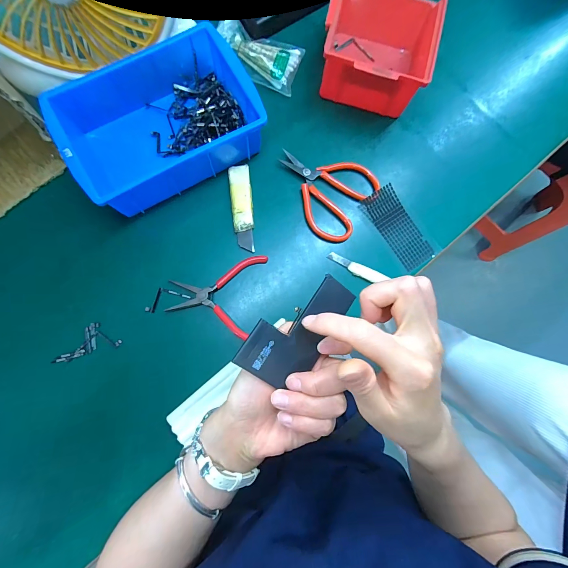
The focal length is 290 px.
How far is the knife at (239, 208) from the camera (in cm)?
35.0
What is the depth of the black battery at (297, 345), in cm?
22.5
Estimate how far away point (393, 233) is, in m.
0.356
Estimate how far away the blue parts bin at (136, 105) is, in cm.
32.6
